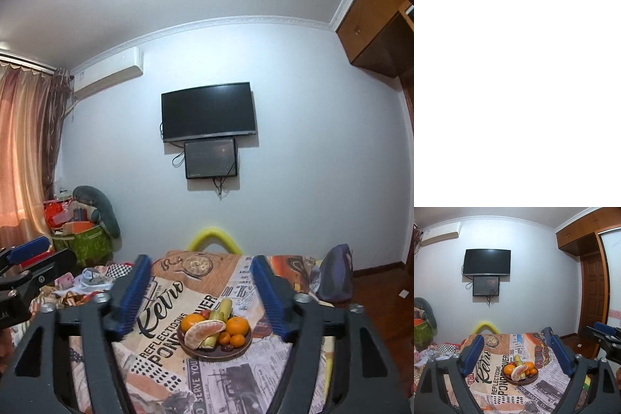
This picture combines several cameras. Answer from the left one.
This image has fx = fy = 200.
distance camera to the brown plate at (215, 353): 0.37 m
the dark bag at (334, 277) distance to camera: 1.20 m
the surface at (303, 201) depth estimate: 1.42 m
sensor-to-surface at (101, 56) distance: 1.43 m
